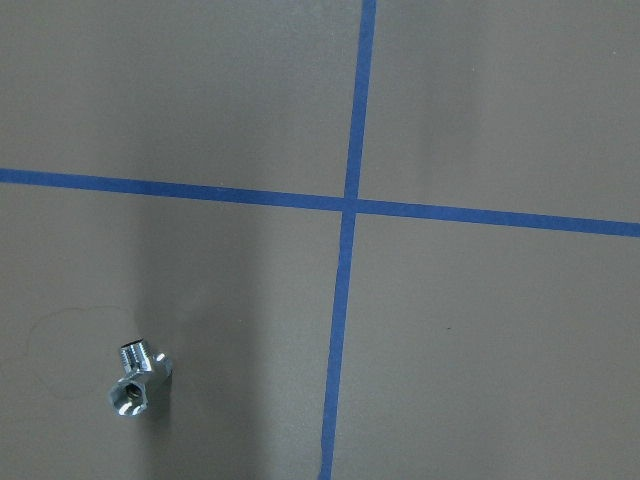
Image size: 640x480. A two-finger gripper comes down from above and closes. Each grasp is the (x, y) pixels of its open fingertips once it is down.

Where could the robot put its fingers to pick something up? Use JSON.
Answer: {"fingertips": [[107, 389], [173, 360]]}

